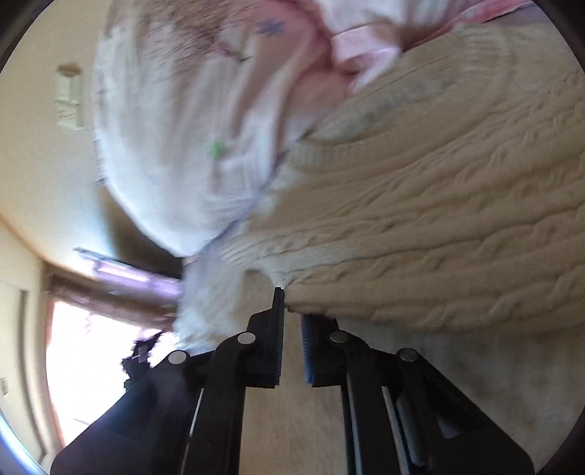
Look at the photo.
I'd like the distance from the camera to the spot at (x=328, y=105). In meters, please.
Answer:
0.158
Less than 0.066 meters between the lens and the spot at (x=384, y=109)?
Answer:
no
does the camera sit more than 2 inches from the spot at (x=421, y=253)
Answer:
yes
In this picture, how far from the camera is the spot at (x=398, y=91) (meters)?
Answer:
0.107
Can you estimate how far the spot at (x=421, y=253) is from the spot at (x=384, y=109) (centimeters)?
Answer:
9.4
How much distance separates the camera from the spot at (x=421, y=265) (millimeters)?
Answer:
89
